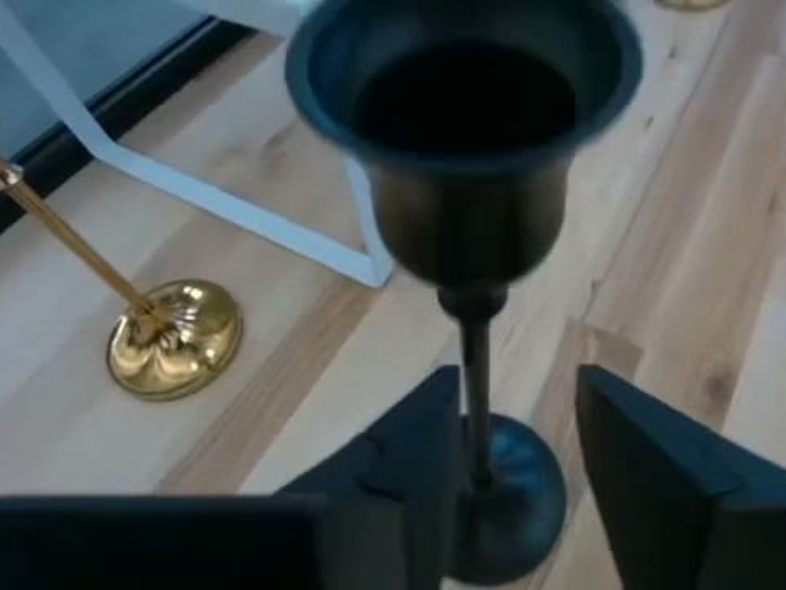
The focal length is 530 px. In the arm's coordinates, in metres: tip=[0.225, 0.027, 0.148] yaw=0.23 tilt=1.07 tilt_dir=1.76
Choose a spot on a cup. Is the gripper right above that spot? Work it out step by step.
Cup: at (462, 113)
Going straight down, the gripper lands at: (522, 393)
Error right in the picture ≈ -0.015 m
Error up in the picture ≈ 0.006 m
Picture right, in the arm's axes = (cos(yaw), sin(yaw)) = (cos(0.23), sin(0.23)) = (0.974, 0.228)
Picture up, in the arm's axes = (-sin(yaw), cos(yaw)) = (-0.228, 0.974)
Move = error right × picture right + error up × picture up = -0.015 × (0.974, 0.228) + 0.006 × (-0.228, 0.974) = (-0.016, 0.002) m
Goal = tip + move = (0.225, 0.027) + (-0.016, 0.002) = (0.209, 0.029) m
Length of the move = √((-0.016)² + 0.002²) = 0.016 m
Lined up (within 0.02 m)? 0.016 < 0.02, so yes
